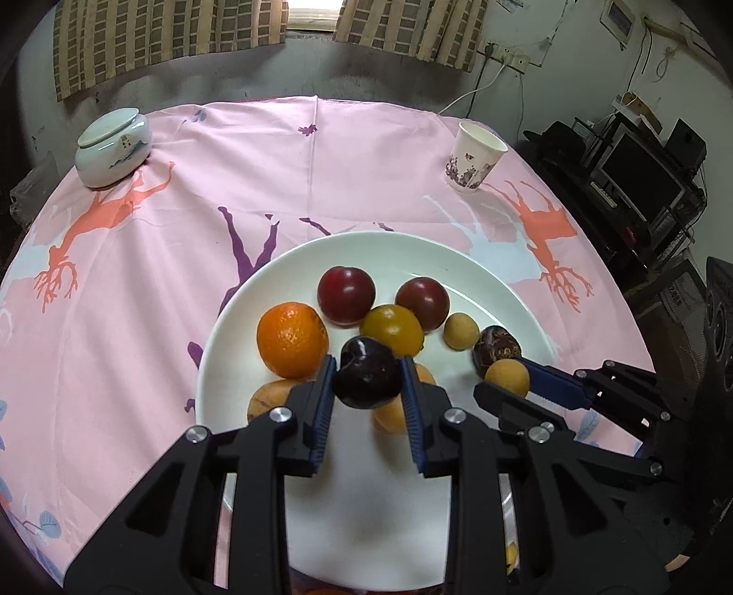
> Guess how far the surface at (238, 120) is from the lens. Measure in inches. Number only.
14
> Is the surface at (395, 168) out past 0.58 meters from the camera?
nope
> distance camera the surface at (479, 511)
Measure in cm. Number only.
4
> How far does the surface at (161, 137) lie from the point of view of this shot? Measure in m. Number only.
0.33
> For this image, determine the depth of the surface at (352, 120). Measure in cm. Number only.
41
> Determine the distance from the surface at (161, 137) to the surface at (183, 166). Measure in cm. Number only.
15
